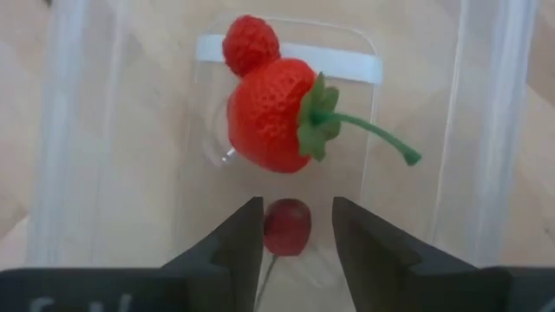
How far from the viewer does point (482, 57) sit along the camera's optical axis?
125 millimetres

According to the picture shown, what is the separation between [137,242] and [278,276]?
0.229ft

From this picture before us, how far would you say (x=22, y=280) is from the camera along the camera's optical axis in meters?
0.035

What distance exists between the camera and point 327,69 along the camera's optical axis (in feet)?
0.419

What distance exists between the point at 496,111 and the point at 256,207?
116 millimetres

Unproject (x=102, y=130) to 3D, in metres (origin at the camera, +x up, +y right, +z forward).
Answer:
(0.013, -0.083, 0.135)

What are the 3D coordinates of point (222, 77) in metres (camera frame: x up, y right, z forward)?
(0.037, -0.025, 0.131)

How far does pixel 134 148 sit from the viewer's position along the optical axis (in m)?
0.134

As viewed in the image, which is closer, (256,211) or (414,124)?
(256,211)

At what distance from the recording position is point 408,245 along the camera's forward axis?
0.221ft

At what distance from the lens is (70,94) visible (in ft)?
0.444

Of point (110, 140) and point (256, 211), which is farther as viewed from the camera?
point (110, 140)

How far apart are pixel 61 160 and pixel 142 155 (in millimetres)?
42

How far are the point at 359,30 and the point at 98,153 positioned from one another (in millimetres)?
136

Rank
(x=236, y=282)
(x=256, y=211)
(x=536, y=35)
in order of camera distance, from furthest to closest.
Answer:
(x=536, y=35) > (x=256, y=211) > (x=236, y=282)

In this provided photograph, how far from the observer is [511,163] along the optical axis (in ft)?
0.411

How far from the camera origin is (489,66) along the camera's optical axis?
0.409ft

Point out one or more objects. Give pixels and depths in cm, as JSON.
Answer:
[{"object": "little cherry", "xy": [287, 227], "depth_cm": 11.6}, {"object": "small red berry", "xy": [251, 43], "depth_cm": 10.4}, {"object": "big red strawberry", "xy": [277, 113], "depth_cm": 9.3}]
